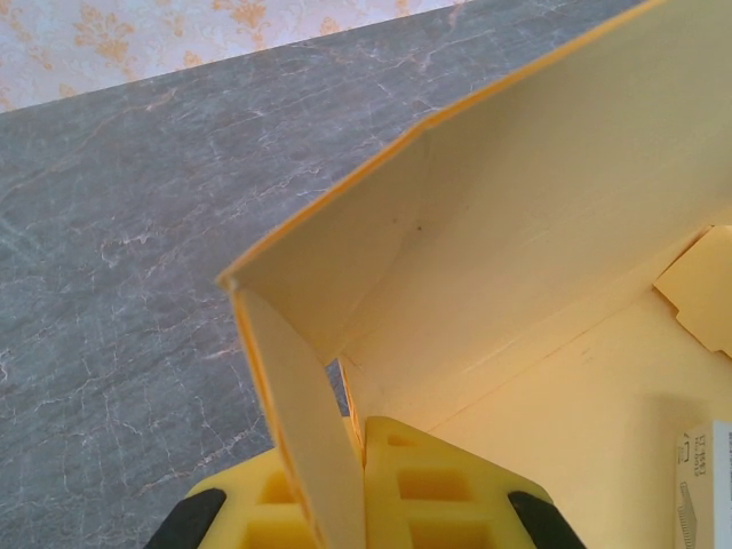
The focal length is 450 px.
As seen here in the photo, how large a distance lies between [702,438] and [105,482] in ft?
0.819

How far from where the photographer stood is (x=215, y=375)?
23.5 cm

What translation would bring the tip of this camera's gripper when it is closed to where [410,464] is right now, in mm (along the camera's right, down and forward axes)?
(7, -4, -21)

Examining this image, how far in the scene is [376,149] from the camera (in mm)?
310

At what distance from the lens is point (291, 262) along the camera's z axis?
64 millimetres

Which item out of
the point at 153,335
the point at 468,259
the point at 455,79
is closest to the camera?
the point at 468,259

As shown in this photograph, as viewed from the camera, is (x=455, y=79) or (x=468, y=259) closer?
(x=468, y=259)

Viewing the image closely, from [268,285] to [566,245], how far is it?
0.082m

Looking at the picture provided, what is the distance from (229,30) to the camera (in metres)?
0.430

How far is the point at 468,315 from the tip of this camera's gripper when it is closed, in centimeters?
4.0

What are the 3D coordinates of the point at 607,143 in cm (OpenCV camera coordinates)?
(4.8, -2.5, 8.6)

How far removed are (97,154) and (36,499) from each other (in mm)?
273

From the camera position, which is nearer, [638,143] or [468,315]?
[638,143]

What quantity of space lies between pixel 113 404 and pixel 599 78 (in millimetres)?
257

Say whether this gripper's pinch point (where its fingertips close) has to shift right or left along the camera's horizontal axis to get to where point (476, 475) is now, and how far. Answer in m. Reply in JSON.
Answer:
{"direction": "right", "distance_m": 0.017}

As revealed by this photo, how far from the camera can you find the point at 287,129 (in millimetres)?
344

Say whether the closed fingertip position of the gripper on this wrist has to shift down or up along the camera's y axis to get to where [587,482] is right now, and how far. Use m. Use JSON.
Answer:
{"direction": "down", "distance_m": 0.043}

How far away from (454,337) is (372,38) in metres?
0.360

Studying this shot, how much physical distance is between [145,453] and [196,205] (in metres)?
0.167

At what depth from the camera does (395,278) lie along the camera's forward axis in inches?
3.21

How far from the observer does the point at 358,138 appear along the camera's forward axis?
0.321 m

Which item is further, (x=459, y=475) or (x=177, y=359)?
(x=177, y=359)

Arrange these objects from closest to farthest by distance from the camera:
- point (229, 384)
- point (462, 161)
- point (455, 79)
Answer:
point (462, 161), point (229, 384), point (455, 79)

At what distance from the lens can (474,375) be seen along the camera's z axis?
6.12 inches

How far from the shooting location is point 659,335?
0.191 meters

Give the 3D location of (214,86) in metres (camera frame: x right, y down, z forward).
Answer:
(-0.132, -0.171, 0.404)

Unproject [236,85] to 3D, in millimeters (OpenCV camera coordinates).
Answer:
(-110, -169, 396)
